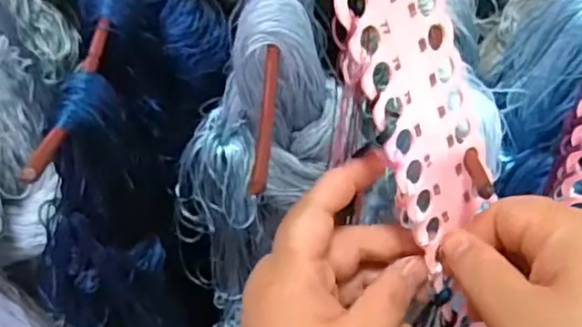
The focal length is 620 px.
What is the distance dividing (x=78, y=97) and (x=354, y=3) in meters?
0.155

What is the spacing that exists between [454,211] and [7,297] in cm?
28.9

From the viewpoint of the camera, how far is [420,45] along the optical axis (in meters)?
0.276

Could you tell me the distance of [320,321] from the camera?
26.8 centimetres

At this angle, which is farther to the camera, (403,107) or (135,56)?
(135,56)

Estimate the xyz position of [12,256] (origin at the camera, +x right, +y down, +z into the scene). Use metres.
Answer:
(-0.191, 0.065, 0.430)

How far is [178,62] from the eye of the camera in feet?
1.467

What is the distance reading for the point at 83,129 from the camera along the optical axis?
1.045 feet

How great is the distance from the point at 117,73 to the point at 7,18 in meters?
0.103

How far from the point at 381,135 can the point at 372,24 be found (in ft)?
0.148

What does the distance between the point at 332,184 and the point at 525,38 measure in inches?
8.86

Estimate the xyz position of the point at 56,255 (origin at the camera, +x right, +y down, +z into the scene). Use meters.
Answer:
(-0.139, 0.056, 0.372)

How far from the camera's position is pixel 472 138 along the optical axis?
306 mm

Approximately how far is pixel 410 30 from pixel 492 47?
0.208 meters

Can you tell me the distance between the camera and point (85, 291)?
0.387 metres

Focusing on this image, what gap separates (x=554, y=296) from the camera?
23.8 centimetres

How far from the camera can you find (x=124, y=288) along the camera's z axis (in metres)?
0.392

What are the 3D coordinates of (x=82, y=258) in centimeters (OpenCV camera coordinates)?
(-12.5, 5.8, 37.5)

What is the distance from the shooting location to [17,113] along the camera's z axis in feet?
1.293
